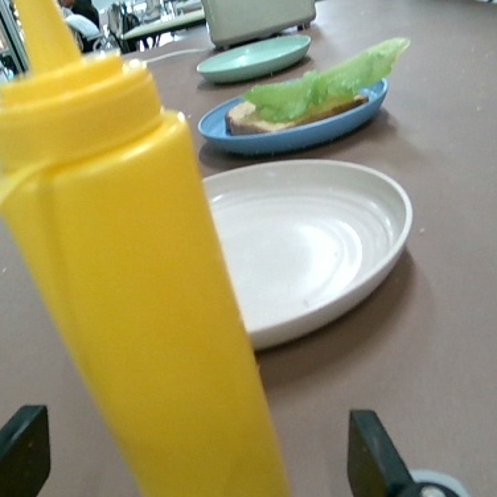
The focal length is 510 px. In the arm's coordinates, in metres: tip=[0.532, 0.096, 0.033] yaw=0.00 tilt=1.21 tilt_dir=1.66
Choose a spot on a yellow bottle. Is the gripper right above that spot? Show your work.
Yellow bottle: at (111, 225)
Going straight down, the gripper lands at: (235, 494)
Error right in the image ≈ 0.008 m (as if seen from straight overhead; perspective puts the point's pixel left of the landing spot)
Error up in the image ≈ -0.027 m (as if seen from straight overhead; perspective puts the point's pixel above the landing spot)
Image right, in the arm's axes = (cos(yaw), sin(yaw)) = (cos(0.00), sin(0.00)) = (1.000, 0.000)
Image up, in the arm's axes = (-sin(yaw), cos(yaw)) = (0.000, 1.000)
Move = error right × image right + error up × image up = 0.008 × (1.000, 0.000) + (-0.027) × (0.000, 1.000) = (0.008, -0.027) m
Goal = tip + move = (0.532, 0.096) + (0.008, -0.027) = (0.540, 0.069) m
Distance to move = √(0.008² + (-0.027)²) = 0.028 m
Lined up (within 0.02 m)? 0.028 ≥ 0.02, so no
